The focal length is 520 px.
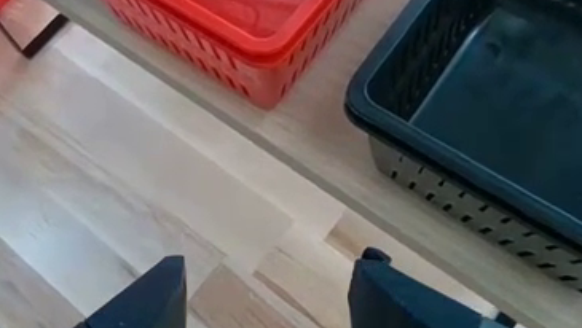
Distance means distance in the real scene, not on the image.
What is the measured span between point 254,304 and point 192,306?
40 mm

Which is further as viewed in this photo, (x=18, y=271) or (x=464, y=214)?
(x=18, y=271)

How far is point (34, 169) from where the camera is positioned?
35.6cm

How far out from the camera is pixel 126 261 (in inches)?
13.05

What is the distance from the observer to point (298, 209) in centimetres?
35.0

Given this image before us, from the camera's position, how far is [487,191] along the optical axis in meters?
0.139

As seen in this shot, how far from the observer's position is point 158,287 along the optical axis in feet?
0.276

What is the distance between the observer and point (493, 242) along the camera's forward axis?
0.188 meters

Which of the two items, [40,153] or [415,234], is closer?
[415,234]

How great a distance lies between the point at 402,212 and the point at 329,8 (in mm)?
77

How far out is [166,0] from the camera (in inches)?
6.24

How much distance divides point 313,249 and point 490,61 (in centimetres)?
17.1

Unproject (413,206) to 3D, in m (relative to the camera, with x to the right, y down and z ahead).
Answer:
(0.044, 0.016, 0.195)

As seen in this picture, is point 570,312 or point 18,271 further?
point 18,271

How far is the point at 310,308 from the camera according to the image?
1.065ft

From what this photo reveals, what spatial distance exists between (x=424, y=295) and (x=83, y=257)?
0.296 m

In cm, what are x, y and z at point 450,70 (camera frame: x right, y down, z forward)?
(6.0, -3.6, 21.0)

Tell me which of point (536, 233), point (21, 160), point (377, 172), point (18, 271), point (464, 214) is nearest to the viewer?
point (536, 233)

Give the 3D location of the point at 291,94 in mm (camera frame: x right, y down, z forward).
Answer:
(-1, -28, 212)

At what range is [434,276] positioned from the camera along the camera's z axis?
1.103 feet

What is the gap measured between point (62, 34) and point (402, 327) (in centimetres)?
40.3

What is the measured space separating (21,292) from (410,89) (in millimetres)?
282

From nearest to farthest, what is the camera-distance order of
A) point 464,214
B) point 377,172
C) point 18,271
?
point 464,214 → point 377,172 → point 18,271
